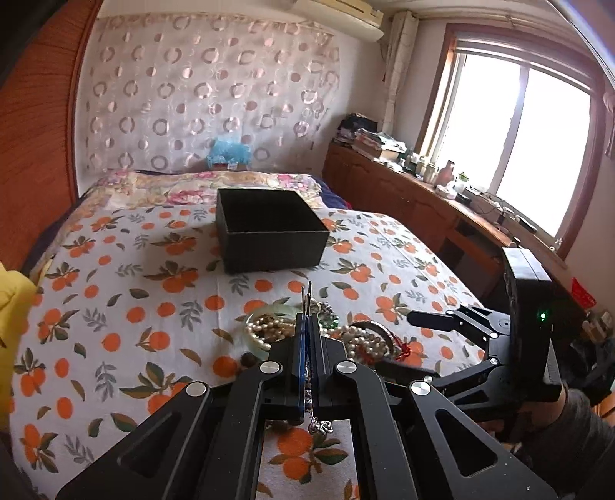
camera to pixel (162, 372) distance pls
155 millimetres
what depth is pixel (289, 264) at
299 millimetres
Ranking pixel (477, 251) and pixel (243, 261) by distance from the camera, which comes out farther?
pixel (477, 251)
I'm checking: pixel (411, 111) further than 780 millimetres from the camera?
yep
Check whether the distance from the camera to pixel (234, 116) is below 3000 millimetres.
yep
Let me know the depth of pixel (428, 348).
248 millimetres
